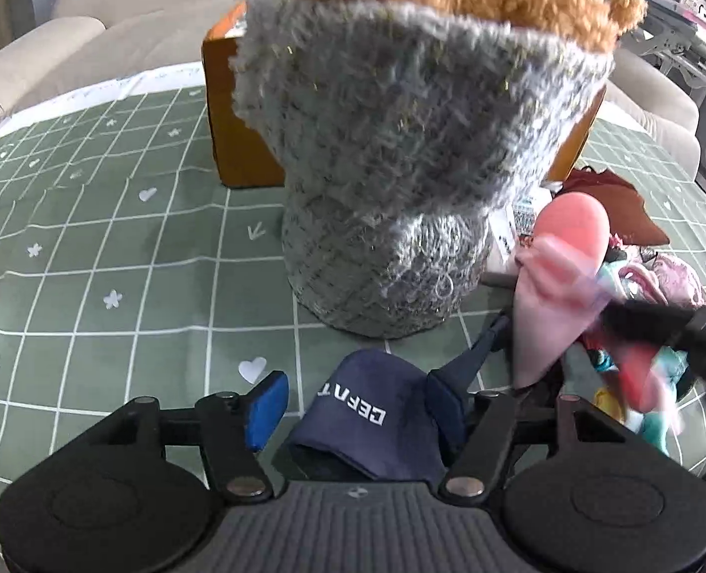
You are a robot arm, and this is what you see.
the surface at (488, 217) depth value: 16.0 cm
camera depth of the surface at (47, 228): 22.4 cm
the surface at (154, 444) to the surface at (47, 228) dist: 27.4 cm
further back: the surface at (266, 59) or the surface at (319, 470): the surface at (319, 470)
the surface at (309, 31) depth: 6.8 cm
